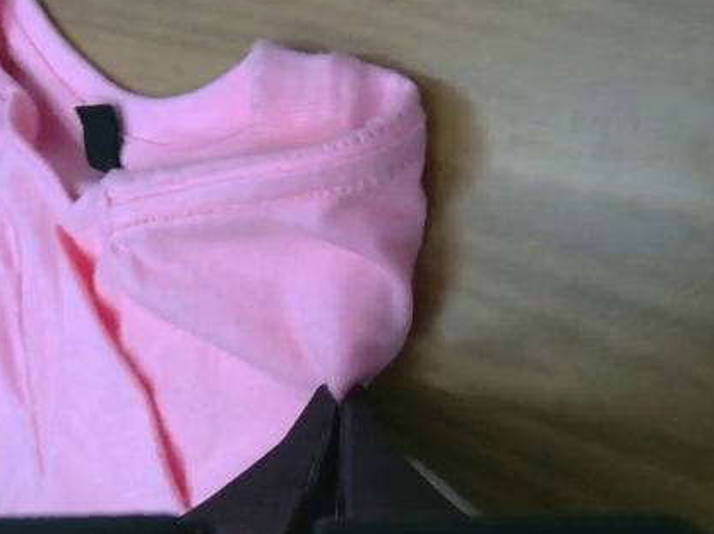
The gripper should line up with the pink cloth at (163, 303); which way should it move sideways?
Left.
What displacement of the black tag at (98, 118), in camera-frame left/right, up/down and forward/back, would make it coincide with the pink cloth at (163, 303)? Report lengths in inches. Roughly is fine.
Right: 1 in, down: 2 in, back: 1 in.
